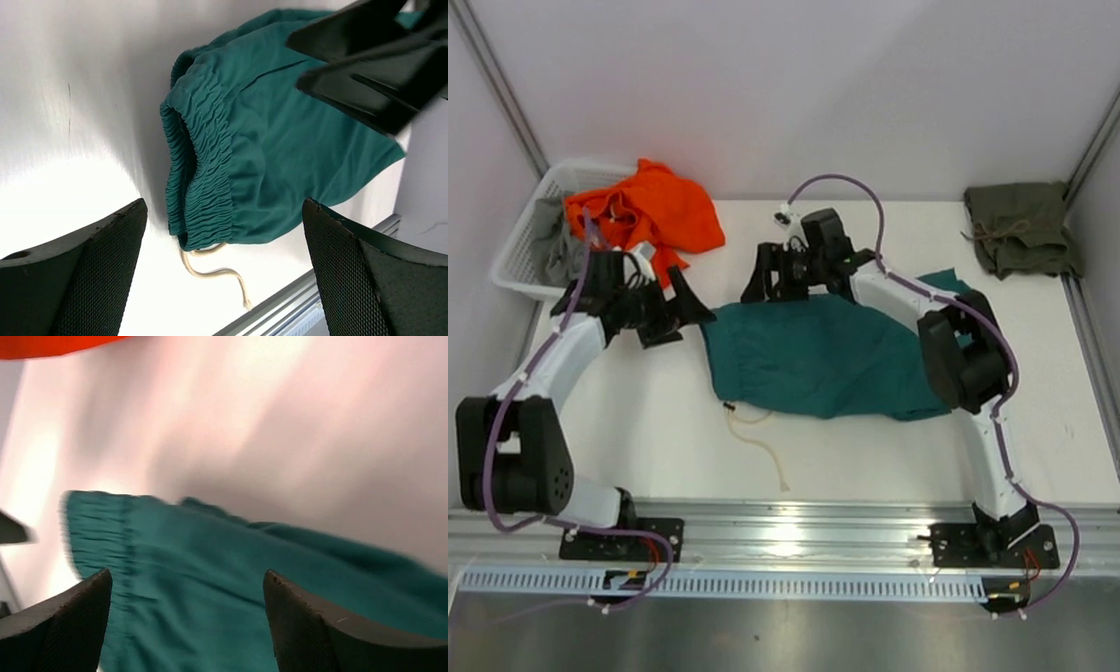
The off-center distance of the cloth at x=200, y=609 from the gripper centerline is 1.2 centimetres right.
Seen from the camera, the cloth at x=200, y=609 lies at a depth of 21.4 centimetres.
